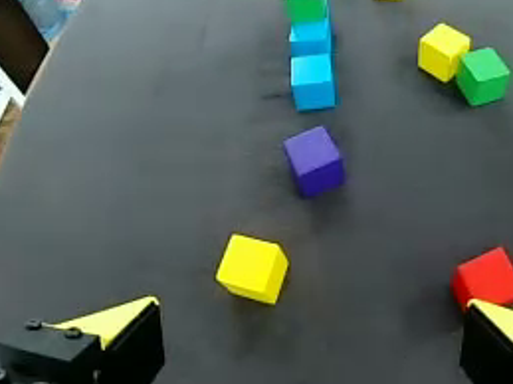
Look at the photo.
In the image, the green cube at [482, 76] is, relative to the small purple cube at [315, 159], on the right.
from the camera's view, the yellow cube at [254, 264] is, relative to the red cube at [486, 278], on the left.
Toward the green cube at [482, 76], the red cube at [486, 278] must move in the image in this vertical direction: up.
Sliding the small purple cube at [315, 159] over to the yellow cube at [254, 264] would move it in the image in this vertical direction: down.
